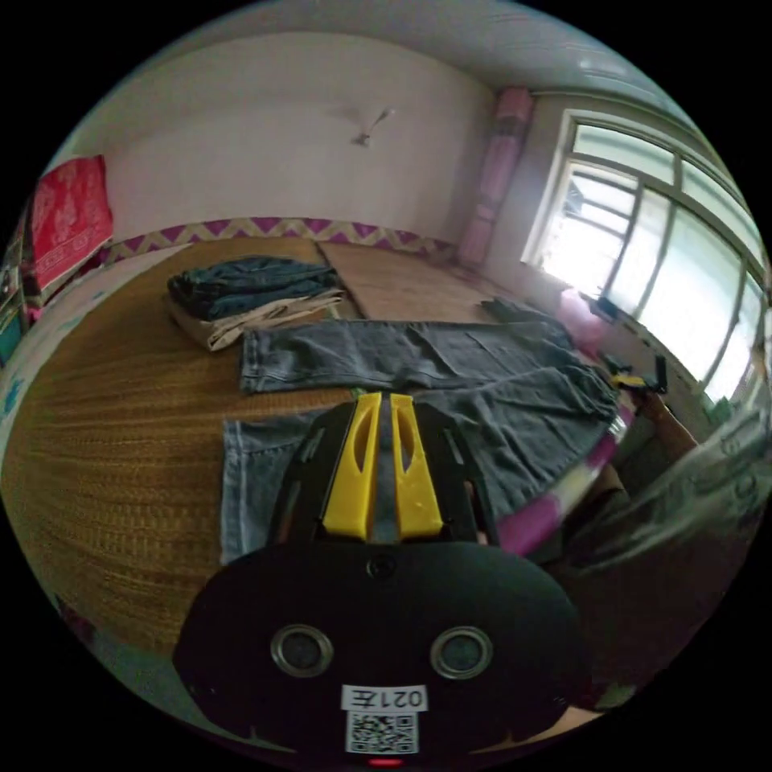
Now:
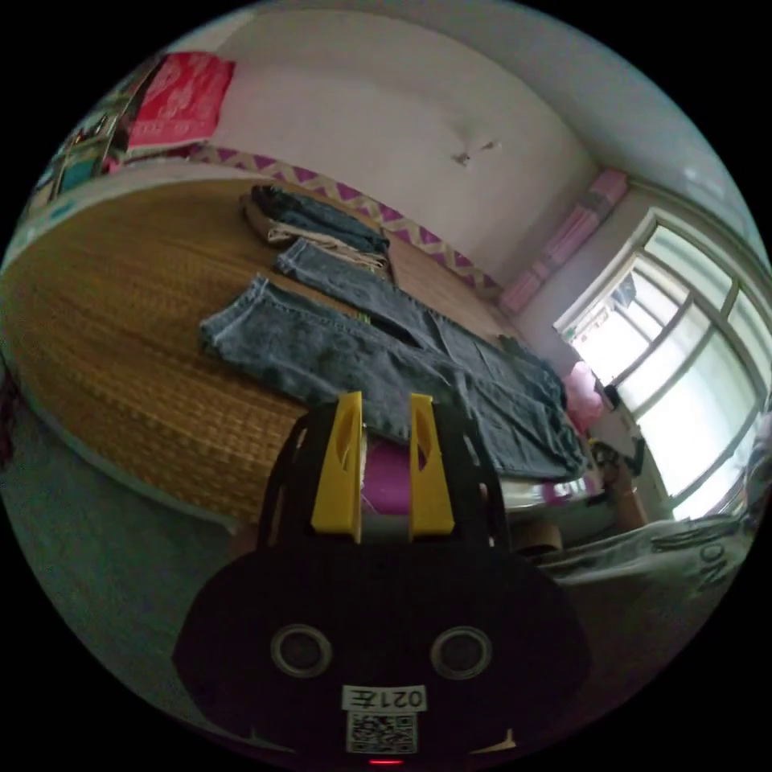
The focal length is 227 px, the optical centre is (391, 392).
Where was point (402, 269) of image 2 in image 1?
[359, 285]
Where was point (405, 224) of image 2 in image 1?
[337, 227]
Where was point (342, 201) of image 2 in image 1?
[266, 234]
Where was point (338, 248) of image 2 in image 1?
[288, 309]
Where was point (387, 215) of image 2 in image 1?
[315, 226]
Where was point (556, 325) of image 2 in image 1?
[524, 259]
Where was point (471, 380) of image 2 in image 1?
[490, 397]
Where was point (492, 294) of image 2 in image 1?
[449, 255]
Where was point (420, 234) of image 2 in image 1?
[356, 230]
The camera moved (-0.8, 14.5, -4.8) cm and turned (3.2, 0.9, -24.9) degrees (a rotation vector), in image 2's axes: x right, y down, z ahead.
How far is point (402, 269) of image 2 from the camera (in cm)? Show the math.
Same point in image 1: (359, 285)
Lens distortion: too large to triangulate
Depth by eye ≈ 95.7 cm
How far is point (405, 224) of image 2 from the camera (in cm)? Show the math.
Same point in image 1: (337, 227)
Lens distortion: too large to triangulate
Depth by eye ≈ 190.4 cm
